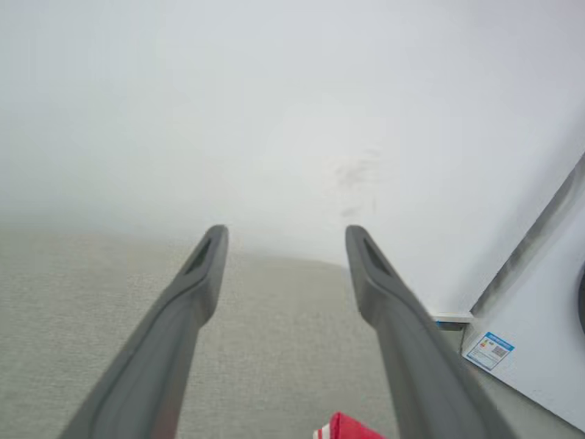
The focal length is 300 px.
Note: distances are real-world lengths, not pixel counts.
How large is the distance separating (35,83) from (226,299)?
470 mm

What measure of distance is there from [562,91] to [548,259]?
1.139ft

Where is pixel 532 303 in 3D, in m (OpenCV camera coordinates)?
(0.530, 0.186, 0.665)

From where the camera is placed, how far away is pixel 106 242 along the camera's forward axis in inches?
15.95

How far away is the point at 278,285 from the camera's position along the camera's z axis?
44.1 cm

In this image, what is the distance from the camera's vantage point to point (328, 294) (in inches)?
18.08

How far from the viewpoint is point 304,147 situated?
23.32 inches

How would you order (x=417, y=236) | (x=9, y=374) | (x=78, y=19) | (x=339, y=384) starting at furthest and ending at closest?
(x=417, y=236) → (x=78, y=19) → (x=339, y=384) → (x=9, y=374)

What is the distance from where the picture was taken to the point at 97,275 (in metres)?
0.348

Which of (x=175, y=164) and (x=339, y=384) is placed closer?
(x=339, y=384)

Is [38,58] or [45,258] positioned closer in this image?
[45,258]

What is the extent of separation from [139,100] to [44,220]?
320 mm

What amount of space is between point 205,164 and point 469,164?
573 mm

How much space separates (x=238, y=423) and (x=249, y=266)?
0.743 feet

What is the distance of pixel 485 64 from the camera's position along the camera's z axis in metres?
0.558

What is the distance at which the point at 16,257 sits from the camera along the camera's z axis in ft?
1.095

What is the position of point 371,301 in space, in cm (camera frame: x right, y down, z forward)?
(2.2, 2.3, 8.4)

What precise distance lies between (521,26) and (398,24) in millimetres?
236

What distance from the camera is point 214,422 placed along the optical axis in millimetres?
254

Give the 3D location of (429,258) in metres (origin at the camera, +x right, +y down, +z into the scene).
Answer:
(0.364, 0.105, 0.811)

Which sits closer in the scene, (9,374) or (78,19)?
(9,374)

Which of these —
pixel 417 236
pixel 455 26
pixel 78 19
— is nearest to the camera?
pixel 78 19

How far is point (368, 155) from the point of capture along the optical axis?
62.4cm
